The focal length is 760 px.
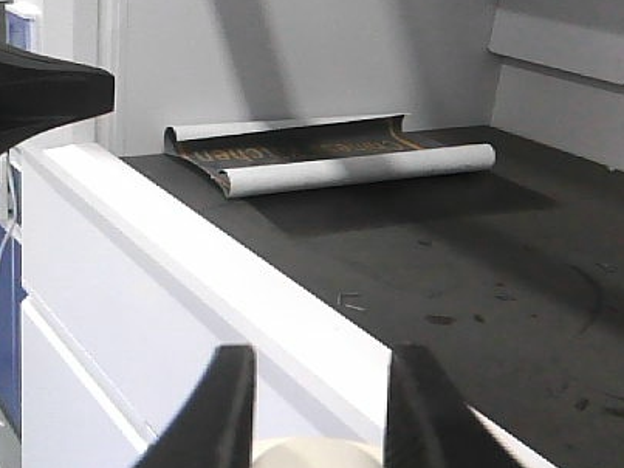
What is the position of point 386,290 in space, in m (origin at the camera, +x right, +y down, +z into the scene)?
(0.068, 0.051, 0.692)

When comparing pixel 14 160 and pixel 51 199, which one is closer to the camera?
pixel 51 199

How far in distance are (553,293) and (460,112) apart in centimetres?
65.9

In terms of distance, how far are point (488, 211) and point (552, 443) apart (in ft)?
1.494

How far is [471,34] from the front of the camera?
1.273 meters

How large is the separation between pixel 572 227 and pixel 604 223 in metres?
0.055

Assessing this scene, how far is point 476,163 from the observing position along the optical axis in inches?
41.18

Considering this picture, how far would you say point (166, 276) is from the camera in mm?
714

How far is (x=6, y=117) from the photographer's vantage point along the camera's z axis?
1.219ft

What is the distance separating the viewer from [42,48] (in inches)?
33.99

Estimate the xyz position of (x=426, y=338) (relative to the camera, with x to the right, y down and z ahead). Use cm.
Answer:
(9.3, 8.4, 61.7)

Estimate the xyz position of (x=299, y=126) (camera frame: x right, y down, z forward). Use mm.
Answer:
(-17, -152, 1070)

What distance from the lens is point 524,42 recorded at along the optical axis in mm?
1258

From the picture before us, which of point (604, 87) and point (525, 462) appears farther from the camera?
point (604, 87)

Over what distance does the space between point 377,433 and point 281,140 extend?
626 mm

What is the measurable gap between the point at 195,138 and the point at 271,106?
0.496ft

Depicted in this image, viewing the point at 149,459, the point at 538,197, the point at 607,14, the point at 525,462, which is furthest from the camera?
the point at 607,14

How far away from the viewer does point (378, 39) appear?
45.22 inches

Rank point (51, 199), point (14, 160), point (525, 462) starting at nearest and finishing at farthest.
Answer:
1. point (525, 462)
2. point (51, 199)
3. point (14, 160)

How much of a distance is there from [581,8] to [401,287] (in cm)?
69.8

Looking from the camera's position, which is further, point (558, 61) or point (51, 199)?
point (558, 61)

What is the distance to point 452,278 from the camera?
734mm

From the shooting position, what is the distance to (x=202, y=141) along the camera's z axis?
3.228 feet
